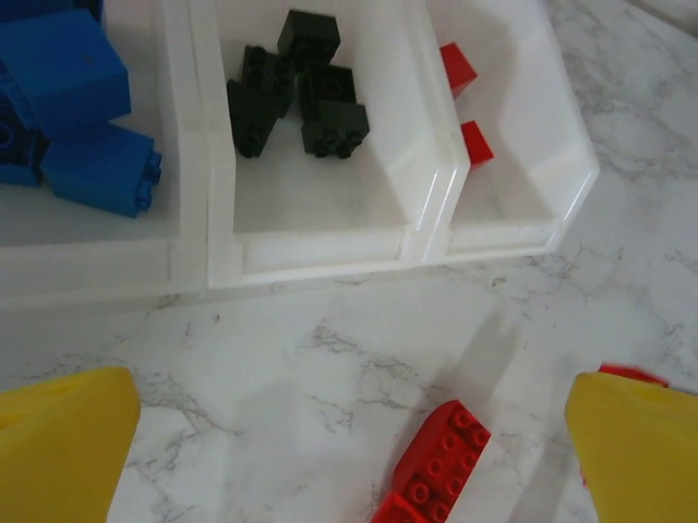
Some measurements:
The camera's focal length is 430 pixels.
Q: From the camera's point of view, is the surface at column 56, row 181 more than 0.11m away? (yes/no)
A: Yes
Q: How far is the surface at column 145, row 264 from the surface at column 60, row 220, in metres? A rough figure will do.
A: ~0.06m
Q: Need the closer of the surface at column 145, row 264 and the surface at column 530, row 19 to the camera.
A: The surface at column 145, row 264
Q: Could you tell me how far apart the surface at column 257, row 118 and the surface at column 56, row 181 really are, in metres? A rough figure will do.
A: ~0.10m
Q: In this photo, does the surface at column 60, row 220 lie less than 0.1m from the point the shot was taken from? (yes/no)
A: No
